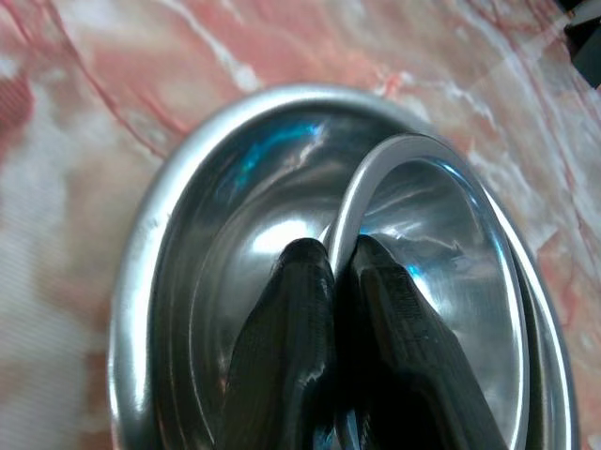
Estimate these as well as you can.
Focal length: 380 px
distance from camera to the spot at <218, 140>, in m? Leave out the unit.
0.117
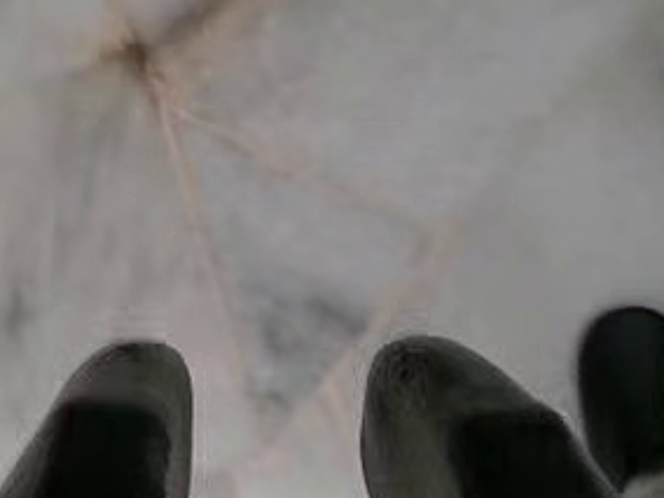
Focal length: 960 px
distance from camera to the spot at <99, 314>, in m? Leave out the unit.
0.728
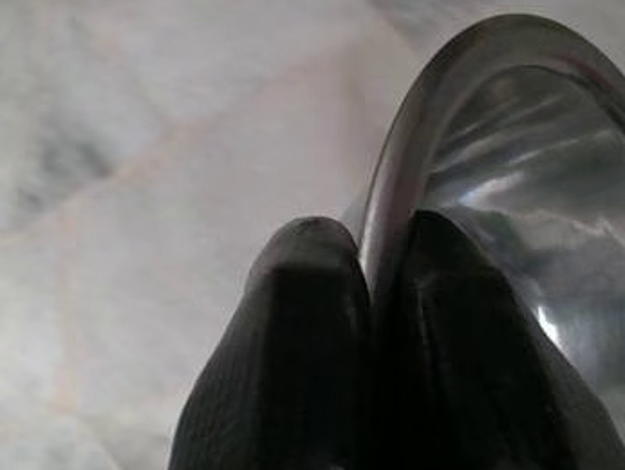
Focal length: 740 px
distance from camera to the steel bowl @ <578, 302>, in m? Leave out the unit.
0.168
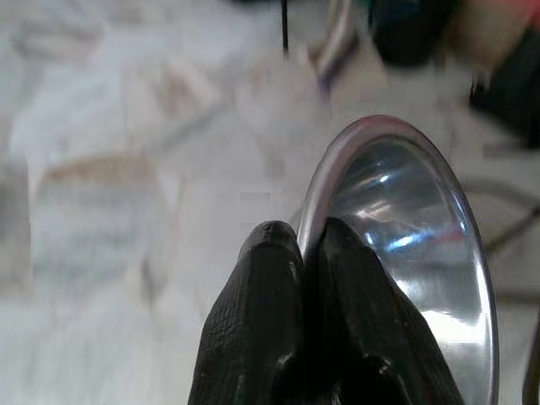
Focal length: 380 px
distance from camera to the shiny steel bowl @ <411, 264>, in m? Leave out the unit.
0.166
